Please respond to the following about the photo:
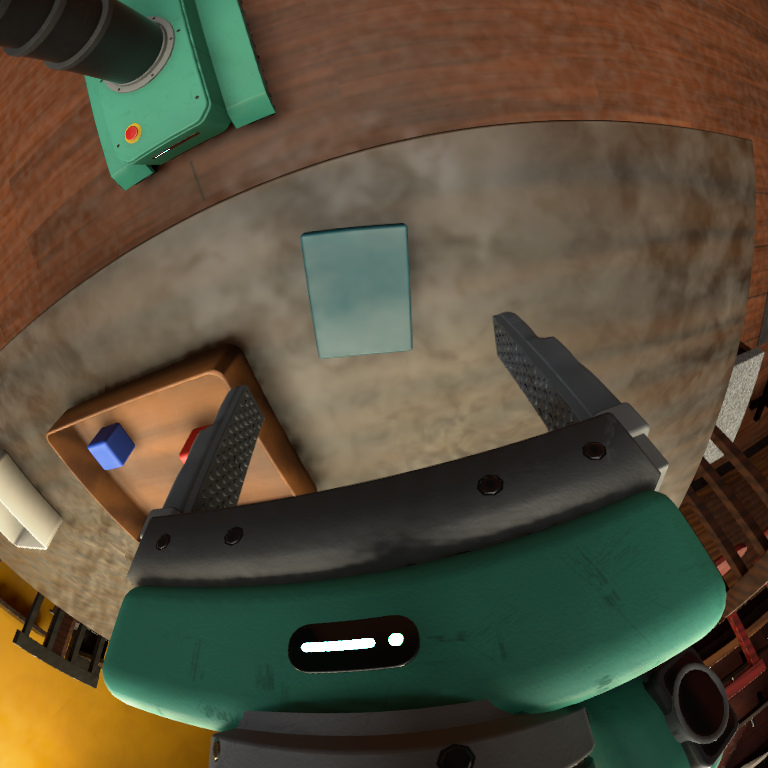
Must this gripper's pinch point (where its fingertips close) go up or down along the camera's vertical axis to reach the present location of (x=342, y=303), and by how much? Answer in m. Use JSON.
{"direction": "up", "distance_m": 0.042}

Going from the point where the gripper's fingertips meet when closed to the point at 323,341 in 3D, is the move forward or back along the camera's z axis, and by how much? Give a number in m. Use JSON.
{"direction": "forward", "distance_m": 0.070}

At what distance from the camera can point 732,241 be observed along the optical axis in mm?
198

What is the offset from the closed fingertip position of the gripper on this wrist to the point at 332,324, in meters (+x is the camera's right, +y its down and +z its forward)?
(-0.026, -0.030, 0.065)

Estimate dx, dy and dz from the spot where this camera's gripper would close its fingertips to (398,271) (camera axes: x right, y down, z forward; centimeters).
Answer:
(1.4, -6.0, 5.0)

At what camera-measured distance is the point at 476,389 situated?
26.4 centimetres

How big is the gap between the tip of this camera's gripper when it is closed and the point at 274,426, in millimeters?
130

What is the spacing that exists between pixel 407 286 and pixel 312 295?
57 millimetres

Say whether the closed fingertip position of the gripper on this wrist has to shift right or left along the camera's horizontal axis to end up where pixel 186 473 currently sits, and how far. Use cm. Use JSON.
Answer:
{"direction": "left", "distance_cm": 6.1}

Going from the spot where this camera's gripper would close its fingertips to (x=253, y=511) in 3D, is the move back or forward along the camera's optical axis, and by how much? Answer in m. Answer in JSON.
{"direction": "back", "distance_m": 0.085}

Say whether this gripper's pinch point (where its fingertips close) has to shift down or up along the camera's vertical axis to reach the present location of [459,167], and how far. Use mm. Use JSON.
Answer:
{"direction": "up", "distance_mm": 122}

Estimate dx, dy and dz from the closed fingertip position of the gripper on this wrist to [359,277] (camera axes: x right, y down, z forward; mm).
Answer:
(-9, -56, 50)

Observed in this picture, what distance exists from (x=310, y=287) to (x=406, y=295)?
5.8cm

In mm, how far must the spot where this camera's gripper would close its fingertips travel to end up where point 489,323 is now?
120

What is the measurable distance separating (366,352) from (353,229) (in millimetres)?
79

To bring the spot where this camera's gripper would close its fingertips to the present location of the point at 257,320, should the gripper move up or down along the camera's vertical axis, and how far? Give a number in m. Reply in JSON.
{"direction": "up", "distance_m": 0.036}

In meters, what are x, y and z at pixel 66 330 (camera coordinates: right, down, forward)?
(-0.264, -0.045, 0.209)

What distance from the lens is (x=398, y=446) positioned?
289 mm

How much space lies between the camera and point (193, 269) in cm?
20.1

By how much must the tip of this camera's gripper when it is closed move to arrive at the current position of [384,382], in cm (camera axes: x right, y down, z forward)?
(0.6, 0.5, 10.3)
